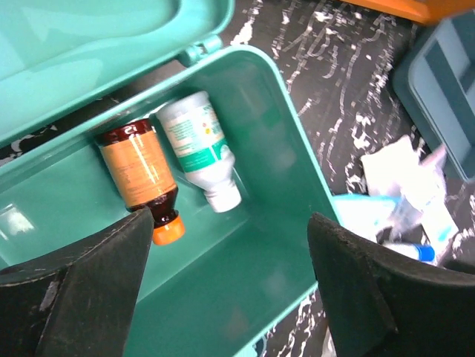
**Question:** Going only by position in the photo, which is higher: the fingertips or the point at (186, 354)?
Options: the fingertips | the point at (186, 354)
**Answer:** the fingertips

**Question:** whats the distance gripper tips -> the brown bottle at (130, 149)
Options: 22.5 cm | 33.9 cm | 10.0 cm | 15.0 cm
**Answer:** 10.0 cm

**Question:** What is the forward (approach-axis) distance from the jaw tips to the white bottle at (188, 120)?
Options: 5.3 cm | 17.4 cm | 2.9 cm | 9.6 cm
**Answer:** 9.6 cm

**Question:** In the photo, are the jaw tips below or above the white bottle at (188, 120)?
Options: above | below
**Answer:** below

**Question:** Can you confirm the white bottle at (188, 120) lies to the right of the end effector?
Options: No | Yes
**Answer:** No

